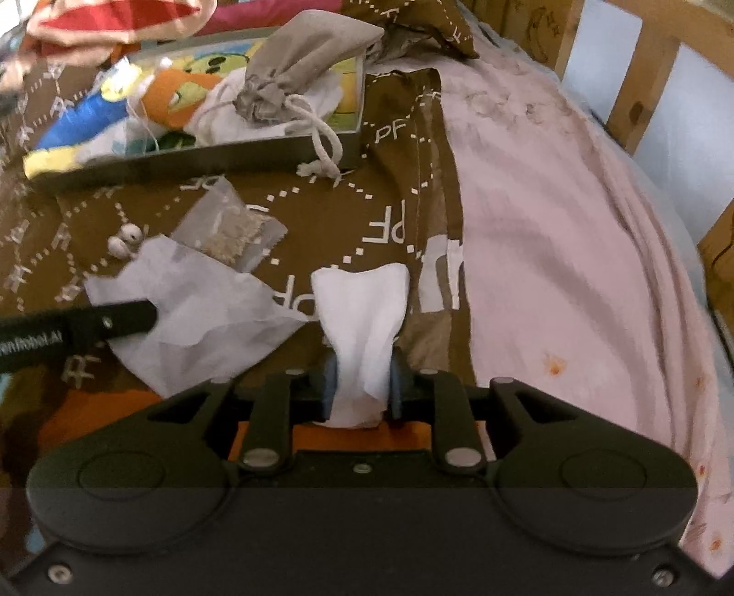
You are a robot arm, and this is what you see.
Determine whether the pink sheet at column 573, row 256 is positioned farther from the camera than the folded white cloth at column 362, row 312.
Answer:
yes
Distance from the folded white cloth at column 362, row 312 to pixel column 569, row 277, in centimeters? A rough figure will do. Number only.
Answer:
14
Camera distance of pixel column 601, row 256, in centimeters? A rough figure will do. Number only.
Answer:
20
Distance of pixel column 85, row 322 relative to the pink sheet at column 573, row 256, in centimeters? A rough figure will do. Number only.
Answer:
28
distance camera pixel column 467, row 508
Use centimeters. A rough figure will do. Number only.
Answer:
4
